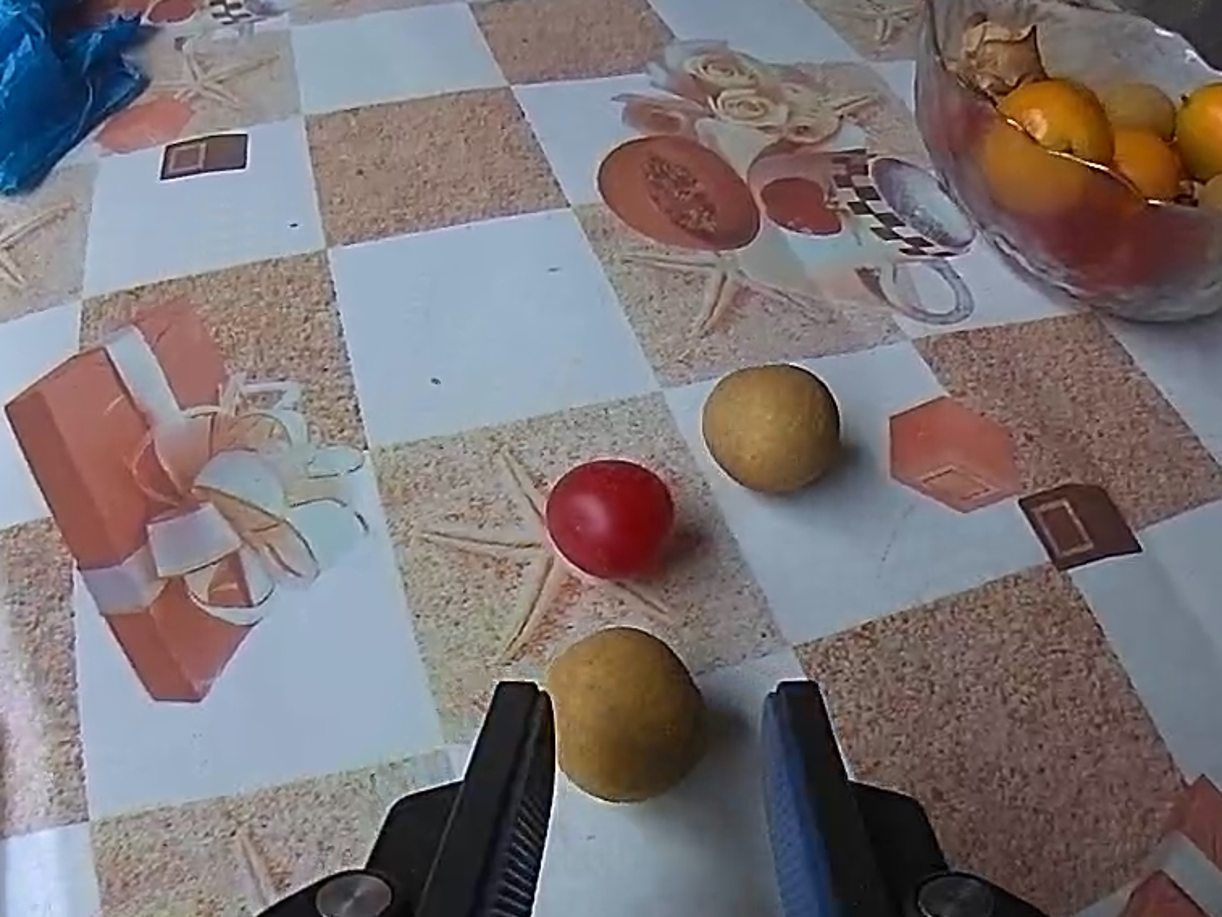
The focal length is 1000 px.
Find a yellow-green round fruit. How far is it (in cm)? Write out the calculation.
Pixel: (625, 695)
Edges: (614, 627), (638, 799)
Span in the image = √((638 − 614)² + (799 − 627)²) = 174 px
Actual span ≈ 2.7 cm
Distance from the camera = focal length × actual span ÷ span in the image = 1000 × 2.7 ÷ 174 = 15.5 cm
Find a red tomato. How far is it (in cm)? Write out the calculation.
Pixel: (607, 512)
Edges: (546, 518), (672, 518)
Span in the image = 672 − 546 = 126 px
Actual span ≈ 2.2 cm
Distance from the camera = focal length × actual span ÷ span in the image = 1000 × 2.2 ÷ 126 = 17.5 cm
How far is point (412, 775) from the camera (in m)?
0.155
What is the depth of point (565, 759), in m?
0.148
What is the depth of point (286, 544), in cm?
17.9
